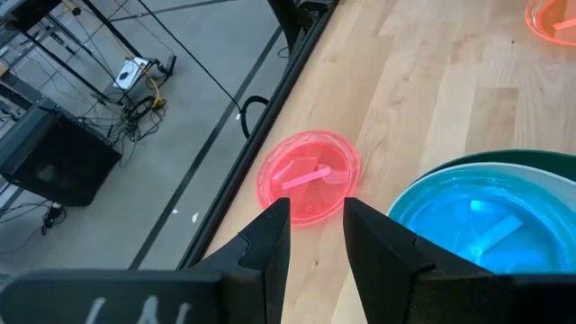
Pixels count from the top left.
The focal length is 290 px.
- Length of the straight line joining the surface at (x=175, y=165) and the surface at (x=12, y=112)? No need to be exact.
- ~162 cm
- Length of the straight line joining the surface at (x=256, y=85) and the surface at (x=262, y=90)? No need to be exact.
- ~9 cm
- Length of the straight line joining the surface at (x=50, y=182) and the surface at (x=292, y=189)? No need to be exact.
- ~221 cm
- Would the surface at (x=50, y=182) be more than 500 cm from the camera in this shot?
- no
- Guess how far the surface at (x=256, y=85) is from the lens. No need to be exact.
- Roughly 217 cm.
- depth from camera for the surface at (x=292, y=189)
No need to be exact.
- It's about 44 cm away.
